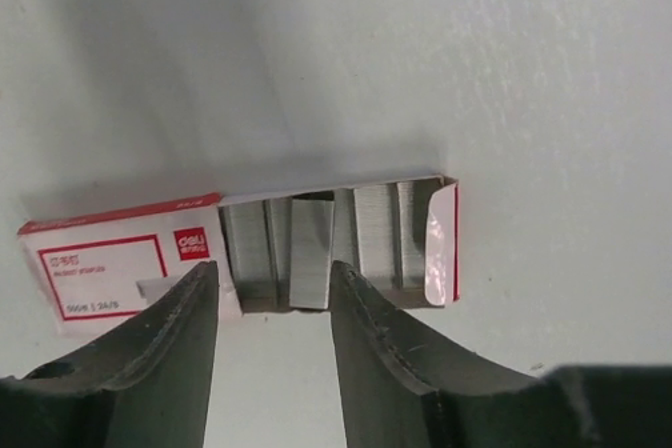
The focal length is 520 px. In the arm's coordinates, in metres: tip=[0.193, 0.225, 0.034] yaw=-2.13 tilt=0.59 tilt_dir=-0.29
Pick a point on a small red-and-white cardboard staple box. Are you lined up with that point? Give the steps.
Small red-and-white cardboard staple box: at (114, 262)
Going straight down, the gripper lands at: (282, 256)
Gap right in the picture: about -0.054 m
Gap up in the picture: about -0.003 m
Picture right, in the arm's axes = (cos(yaw), sin(yaw)) = (cos(-2.13), sin(-2.13)) = (-0.531, -0.848)
Picture up, in the arm's axes = (-sin(yaw), cos(yaw)) = (0.848, -0.531)
Move = gap right * picture right + gap up * picture up = -0.054 * (-0.531, -0.848) + (-0.003) * (0.848, -0.531) = (0.026, 0.047) m
Target = tip + move = (0.193, 0.225) + (0.026, 0.047) = (0.219, 0.272) m
Length of the move = sqrt(0.026^2 + 0.047^2) = 0.054 m
Lined up (within 0.02 m)? 0.054 >= 0.02, so no
